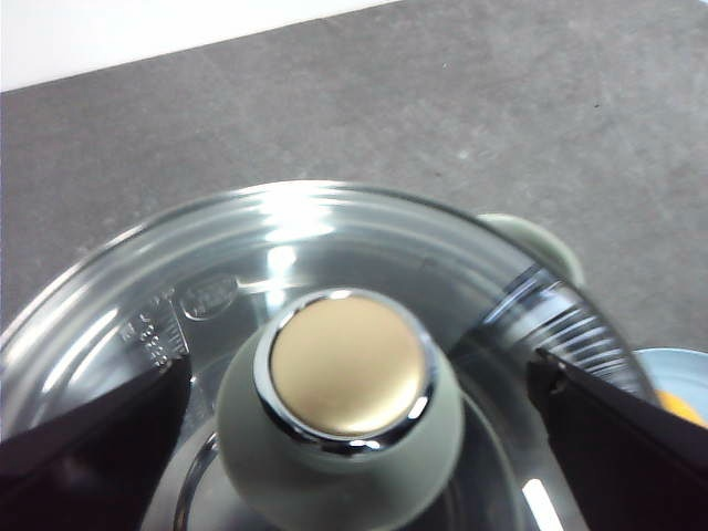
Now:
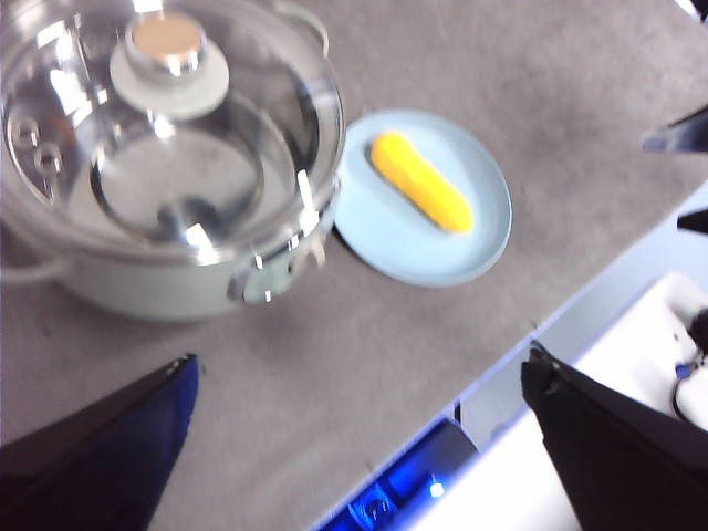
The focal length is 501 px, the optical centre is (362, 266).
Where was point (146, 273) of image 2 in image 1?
out of view
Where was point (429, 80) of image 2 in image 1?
[671, 287]
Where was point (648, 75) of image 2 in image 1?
out of view
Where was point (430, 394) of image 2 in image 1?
out of view
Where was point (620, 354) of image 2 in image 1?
out of view
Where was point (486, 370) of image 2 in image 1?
out of view
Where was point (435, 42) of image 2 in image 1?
[661, 232]
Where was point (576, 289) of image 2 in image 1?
out of view
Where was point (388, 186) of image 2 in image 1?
hidden
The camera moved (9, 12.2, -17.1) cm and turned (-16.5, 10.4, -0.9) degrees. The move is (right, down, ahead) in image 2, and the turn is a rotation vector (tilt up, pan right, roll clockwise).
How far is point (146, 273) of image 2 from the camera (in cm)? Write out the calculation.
Same point in image 1: out of view, so can't triangulate
Estimated depth: about 31.2 cm
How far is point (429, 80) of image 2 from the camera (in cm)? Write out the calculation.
Same point in image 1: (671, 287)
Lens distortion: small
Without the rotation = (671, 287) rotated by (16.5, -10.4, 0.9) degrees = (564, 148)
Shift in x = 564 - 429 = 135 px
Pixels from centre = 564 - 362 = 202 px
Depth = (focal length * move right - pixels from centre * move ahead) / shift = (501 * 9 - 202 * (-17.1)) / 135 = (4509 - (-3454.2)) / 135 = 7963.2 / 135 = 59.0 cm
